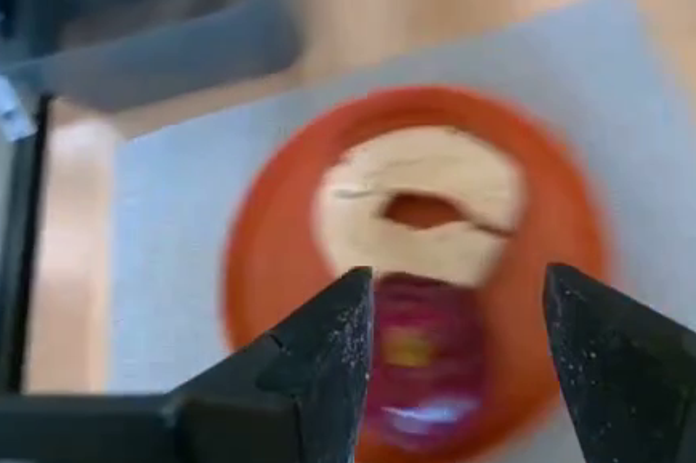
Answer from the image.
how far ahead along the gripper direction is the apple at pixel (425, 356)
65 millimetres.
How far ahead of the fingertips, along the approach axis, is the plate at pixel (263, 225)?
180 millimetres.
How far must I translate sideways so my jaws align with the plate at pixel (263, 225)?
92 millimetres to the left.
Side offset from my fingertips to the apple at pixel (425, 356)?
3 millimetres to the left.
